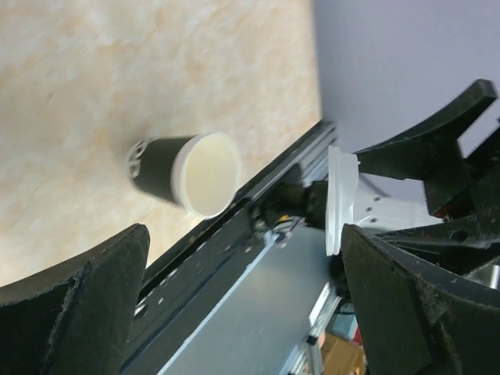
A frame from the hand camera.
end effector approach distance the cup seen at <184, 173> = 5.2 in
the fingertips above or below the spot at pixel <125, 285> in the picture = above
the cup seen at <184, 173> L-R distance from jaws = 2.2 in to the left
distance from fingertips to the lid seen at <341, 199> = 4.6 in
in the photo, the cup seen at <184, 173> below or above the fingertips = above
